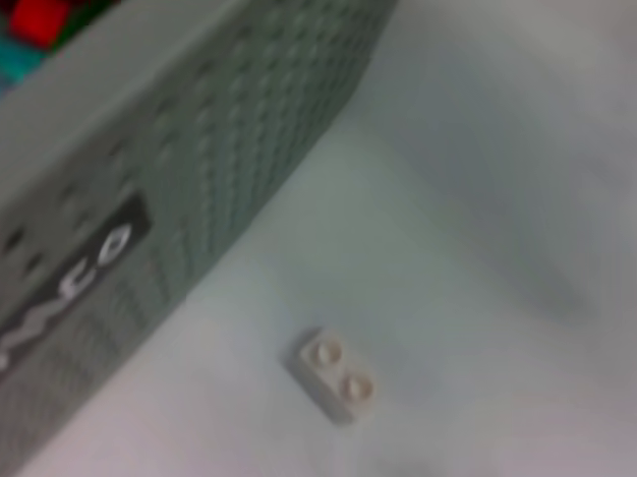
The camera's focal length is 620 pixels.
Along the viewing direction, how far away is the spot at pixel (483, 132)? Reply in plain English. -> Approximately 27.1 cm.
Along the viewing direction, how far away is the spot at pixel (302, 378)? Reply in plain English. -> Approximately 22.2 cm.
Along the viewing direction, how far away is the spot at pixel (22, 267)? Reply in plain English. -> Approximately 9.7 cm.
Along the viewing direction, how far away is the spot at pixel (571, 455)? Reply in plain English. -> Approximately 22.9 cm.
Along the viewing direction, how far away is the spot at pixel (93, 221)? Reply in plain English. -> Approximately 10.8 cm.
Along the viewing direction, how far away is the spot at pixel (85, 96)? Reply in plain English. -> Approximately 7.8 cm.
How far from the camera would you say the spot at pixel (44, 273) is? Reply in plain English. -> About 10.5 cm.
